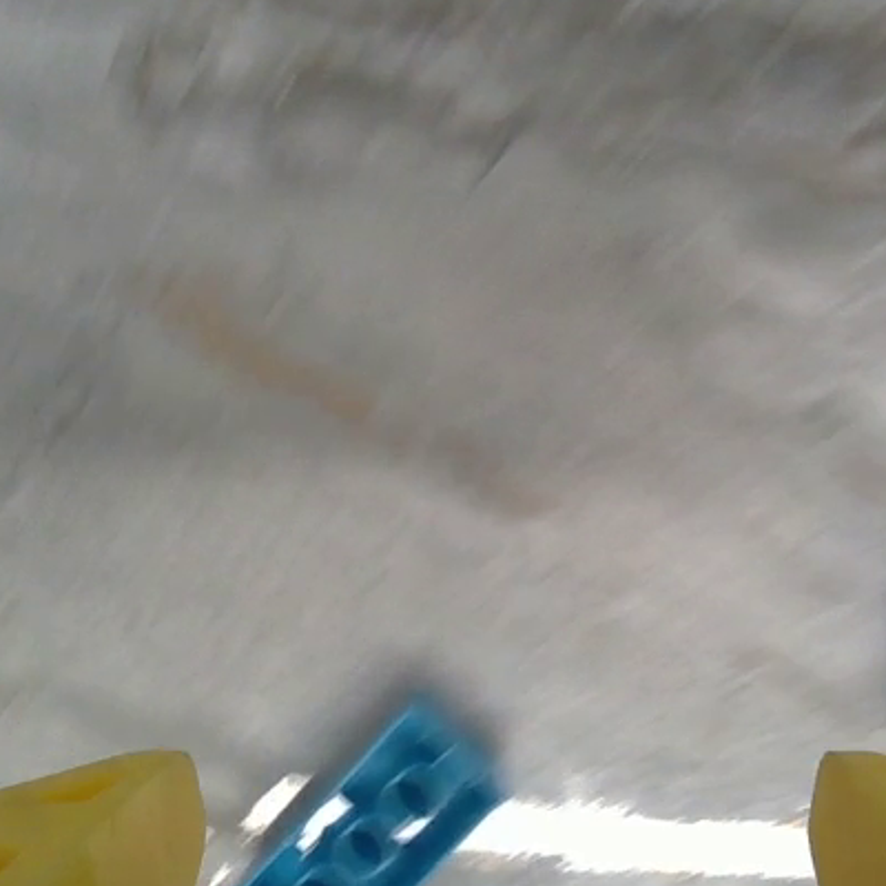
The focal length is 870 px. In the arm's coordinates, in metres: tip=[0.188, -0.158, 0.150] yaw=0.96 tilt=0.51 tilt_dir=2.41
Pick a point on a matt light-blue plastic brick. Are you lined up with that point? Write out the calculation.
Matt light-blue plastic brick: at (417, 794)
Where the gripper would land: (472, 637)
Error right in the picture ≈ -0.014 m
Error up in the picture ≈ -0.034 m
Picture right, in the arm's axes = (cos(yaw), sin(yaw)) = (cos(0.96), sin(0.96)) = (0.574, 0.819)
Picture up, in the arm's axes = (-sin(yaw), cos(yaw)) = (-0.819, 0.574)
Move = error right × picture right + error up × picture up = -0.014 × (0.574, 0.819) + (-0.034) × (-0.819, 0.574) = (0.020, -0.031) m
New position = tip + move = (0.188, -0.158) + (0.020, -0.031) = (0.208, -0.189) m
Length of the move = √(0.020² + (-0.031)²) = 0.037 m
Lined up (within 0.02 m)? 0.037 ≥ 0.02, so no
